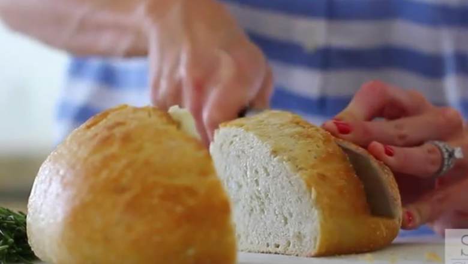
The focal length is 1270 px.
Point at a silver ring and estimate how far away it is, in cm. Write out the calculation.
Pixel: (446, 156)
Edge pixels: (446, 143), (446, 172)
Span in pixels = 172 - 143 = 29 px
Actual span ~ 2.1 cm
Distance = focal length * actual span / span in pixels = 1270 * 2.1 / 29 = 92.0 cm
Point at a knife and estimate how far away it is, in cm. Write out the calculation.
Pixel: (365, 175)
Edge pixels: (247, 107), (398, 216)
Span in pixels = sqrt((398 - 247)**2 + (216 - 107)**2) = 186 px
Actual span ~ 12.3 cm
Distance = focal length * actual span / span in pixels = 1270 * 12.3 / 186 = 84.0 cm
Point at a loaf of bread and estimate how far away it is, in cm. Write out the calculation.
Pixel: (298, 188)
Edge pixels: (215, 139), (390, 242)
Span in pixels = sqrt((390 - 215)**2 + (242 - 139)**2) = 203 px
Actual span ~ 13.0 cm
Distance = focal length * actual span / span in pixels = 1270 * 13.0 / 203 = 81.3 cm
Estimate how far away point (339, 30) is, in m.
1.087
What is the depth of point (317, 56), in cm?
108.0
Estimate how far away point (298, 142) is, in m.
0.818
